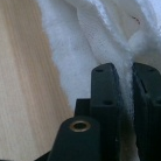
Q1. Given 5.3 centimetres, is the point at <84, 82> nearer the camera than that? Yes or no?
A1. No.

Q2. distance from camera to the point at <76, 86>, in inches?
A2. Its depth is about 4.3 inches.

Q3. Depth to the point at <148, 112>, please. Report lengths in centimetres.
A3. Maybe 7.6 centimetres.

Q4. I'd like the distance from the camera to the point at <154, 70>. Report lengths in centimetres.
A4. Its depth is about 9.3 centimetres.

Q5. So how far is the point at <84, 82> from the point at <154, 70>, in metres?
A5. Approximately 0.030 metres.

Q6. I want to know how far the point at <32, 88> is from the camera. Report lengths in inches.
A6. I'd estimate 5.6 inches.

